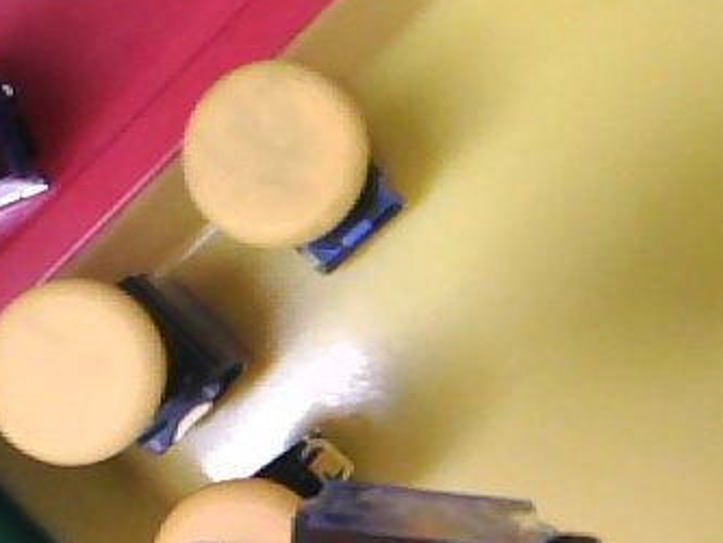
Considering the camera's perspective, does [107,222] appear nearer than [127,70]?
Yes

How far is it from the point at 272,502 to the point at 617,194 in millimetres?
129

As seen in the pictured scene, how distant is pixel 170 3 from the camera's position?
300 millimetres

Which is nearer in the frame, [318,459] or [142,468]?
[318,459]

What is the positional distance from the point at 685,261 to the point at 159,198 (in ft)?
0.454

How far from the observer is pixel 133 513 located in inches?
11.09

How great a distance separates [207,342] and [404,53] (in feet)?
0.312

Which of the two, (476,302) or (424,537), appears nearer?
(424,537)

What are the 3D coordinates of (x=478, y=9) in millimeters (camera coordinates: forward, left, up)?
(292, -32, 70)

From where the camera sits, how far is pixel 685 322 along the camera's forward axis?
0.282m

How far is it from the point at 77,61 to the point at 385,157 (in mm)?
89

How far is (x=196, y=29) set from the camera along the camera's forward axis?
0.979 ft

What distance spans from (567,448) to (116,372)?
0.126 metres

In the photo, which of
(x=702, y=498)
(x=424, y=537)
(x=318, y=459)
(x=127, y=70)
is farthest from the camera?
(x=127, y=70)

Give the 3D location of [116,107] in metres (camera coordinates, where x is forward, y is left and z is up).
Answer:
(0.300, 0.067, 0.045)

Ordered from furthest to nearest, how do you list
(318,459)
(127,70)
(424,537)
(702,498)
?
(127,70)
(702,498)
(318,459)
(424,537)

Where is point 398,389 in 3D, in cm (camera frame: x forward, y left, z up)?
(29.0, -1.0, -3.2)

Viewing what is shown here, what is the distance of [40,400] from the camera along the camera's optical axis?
222mm

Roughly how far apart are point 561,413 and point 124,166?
130mm

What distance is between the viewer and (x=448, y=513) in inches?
4.99

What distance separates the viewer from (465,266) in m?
0.289

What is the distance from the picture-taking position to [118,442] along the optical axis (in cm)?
22.1

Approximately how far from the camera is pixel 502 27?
29.1 centimetres
